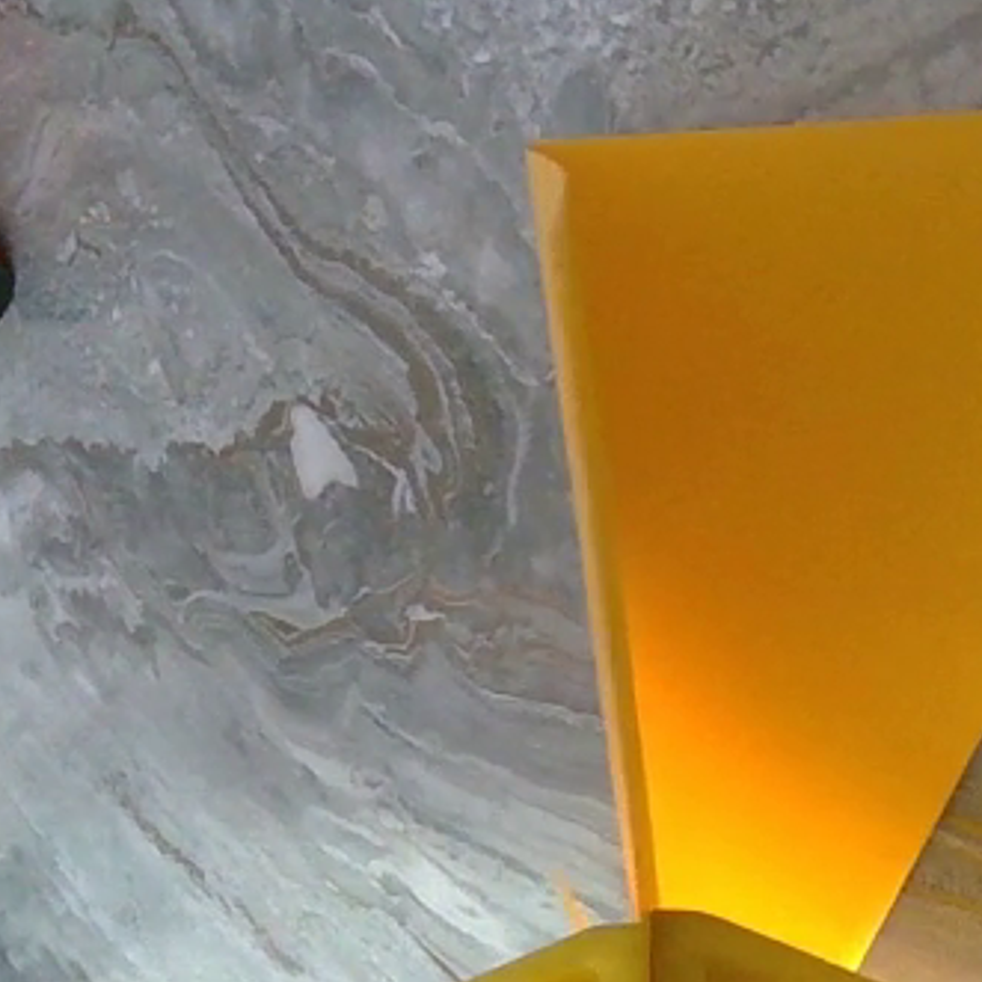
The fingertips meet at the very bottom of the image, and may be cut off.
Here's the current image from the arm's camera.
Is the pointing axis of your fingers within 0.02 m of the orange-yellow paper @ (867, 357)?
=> No.
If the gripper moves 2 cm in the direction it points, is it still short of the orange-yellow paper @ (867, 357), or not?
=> Yes.
